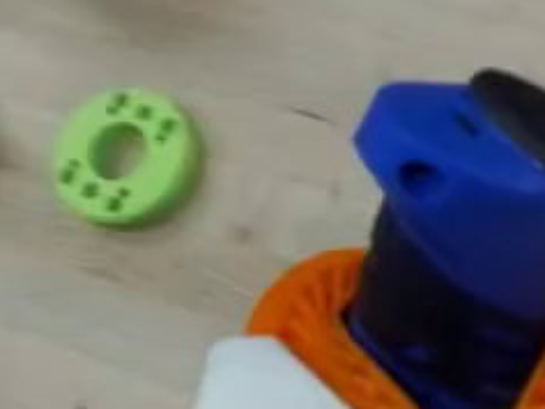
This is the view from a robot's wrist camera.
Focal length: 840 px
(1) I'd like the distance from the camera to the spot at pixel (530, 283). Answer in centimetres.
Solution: 15.1 cm
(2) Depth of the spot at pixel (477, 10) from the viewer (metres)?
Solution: 0.524 m
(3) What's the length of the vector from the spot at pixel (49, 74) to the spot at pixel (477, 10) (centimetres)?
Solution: 28.8 cm
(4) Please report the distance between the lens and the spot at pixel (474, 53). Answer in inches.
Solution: 20.3 in
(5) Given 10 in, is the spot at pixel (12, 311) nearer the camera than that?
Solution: no
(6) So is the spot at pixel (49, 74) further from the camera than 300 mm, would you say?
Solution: yes
